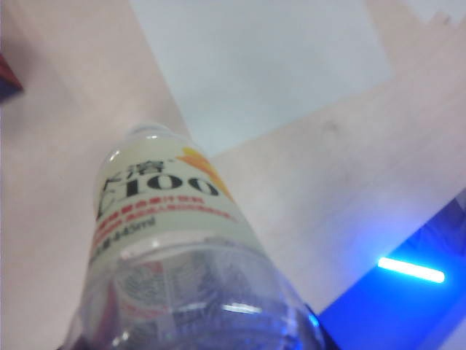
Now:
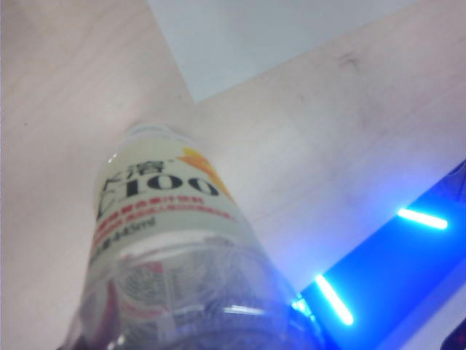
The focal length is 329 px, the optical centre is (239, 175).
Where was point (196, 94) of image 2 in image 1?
[203, 152]
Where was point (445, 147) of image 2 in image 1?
[420, 200]
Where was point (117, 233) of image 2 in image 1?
on the gripper
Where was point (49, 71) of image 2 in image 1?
[86, 133]
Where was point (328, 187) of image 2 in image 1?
[318, 233]
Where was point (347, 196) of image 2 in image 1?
[335, 242]
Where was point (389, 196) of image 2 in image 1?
[373, 243]
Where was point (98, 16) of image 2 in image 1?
[129, 92]
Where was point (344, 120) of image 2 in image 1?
[328, 176]
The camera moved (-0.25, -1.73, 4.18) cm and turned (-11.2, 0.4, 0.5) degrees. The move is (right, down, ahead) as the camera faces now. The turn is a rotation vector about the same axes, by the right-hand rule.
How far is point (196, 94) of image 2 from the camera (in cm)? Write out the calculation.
Match in image 1: (203, 152)
Lens distortion: small
Corrected for the turn = (203, 152) rotated by (11.2, -0.4, -0.5) degrees = (199, 86)
Shift in y = 86 - 94 = -8 px, too small to triangulate
Estimated depth ~ 24.9 cm
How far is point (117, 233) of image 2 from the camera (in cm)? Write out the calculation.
Match in image 1: it moves with the camera, so can't triangulate
Estimated depth ~ 8.5 cm
